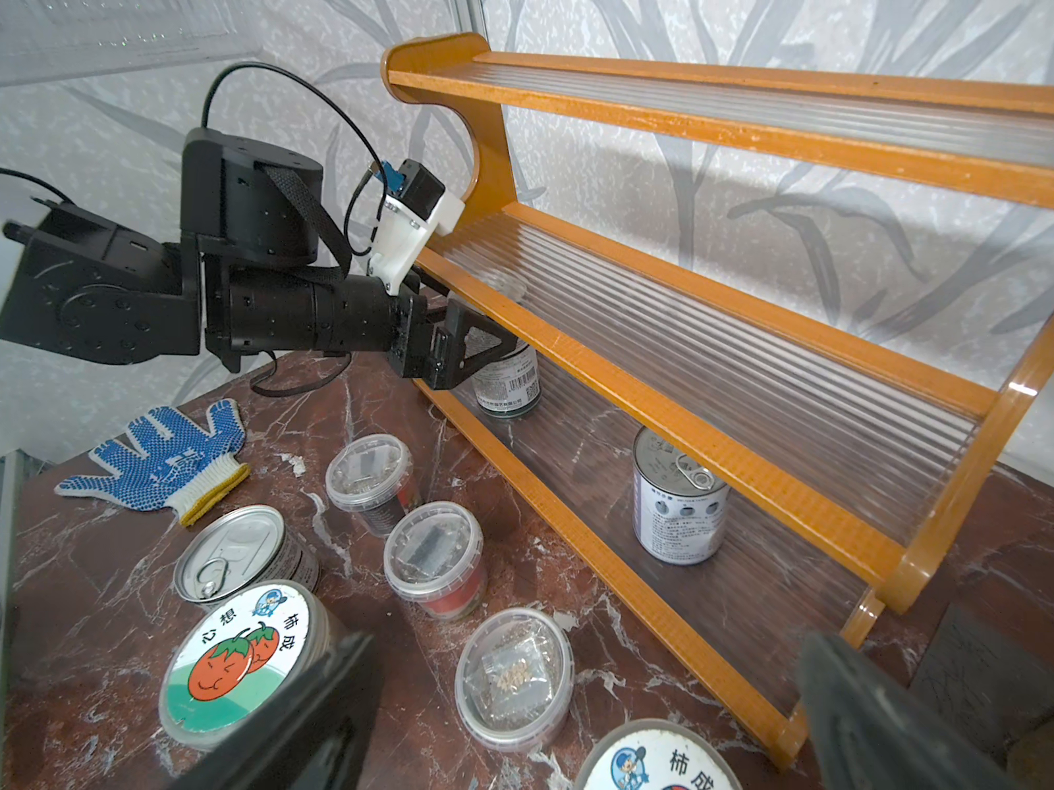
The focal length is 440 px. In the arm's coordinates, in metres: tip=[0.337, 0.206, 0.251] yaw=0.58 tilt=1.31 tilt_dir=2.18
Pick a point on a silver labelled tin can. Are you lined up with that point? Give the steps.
Silver labelled tin can: pixel (510, 386)
Spot straight below the gripper: below the image
Gap right in the image ~ -0.100 m
Gap up in the image ~ 0.306 m
Image right, in the arm's axes = (cos(yaw), sin(yaw)) = (cos(0.58), sin(0.58)) = (0.836, 0.548)
Image up, in the arm's axes = (-sin(yaw), cos(yaw)) = (-0.548, 0.836)
Move = gap right * image right + gap up * image up = -0.100 * (0.836, 0.548) + 0.306 * (-0.548, 0.836) = (-0.251, 0.201) m
New position = tip + move = (0.337, 0.206) + (-0.251, 0.201) = (0.086, 0.407) m
Distance to move = sqrt((-0.251)**2 + 0.201**2) = 0.322 m
Lined up (within 0.02 m)? 0.322 >= 0.02, so no
